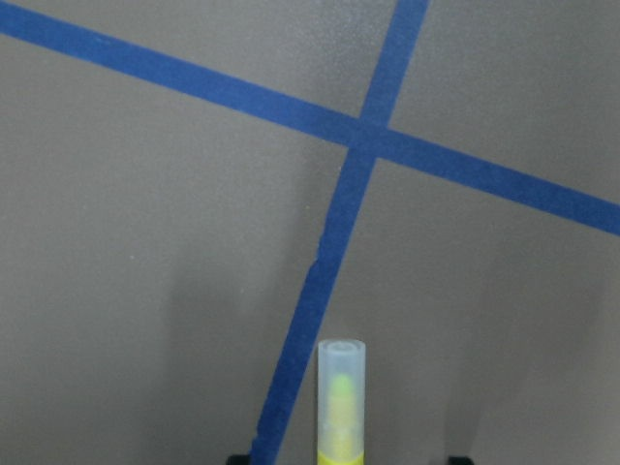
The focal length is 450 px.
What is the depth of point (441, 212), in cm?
15.4
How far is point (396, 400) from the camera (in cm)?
15.9
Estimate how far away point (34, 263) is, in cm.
15.4
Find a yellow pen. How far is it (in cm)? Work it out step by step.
Pixel: (341, 356)
Endpoints: (318, 402), (363, 402)
Span in pixels = 363 - 318 = 45 px
Actual span ~ 1.6 cm
Distance = focal length * actual span / span in pixels = 450 * 1.6 / 45 = 16.0 cm
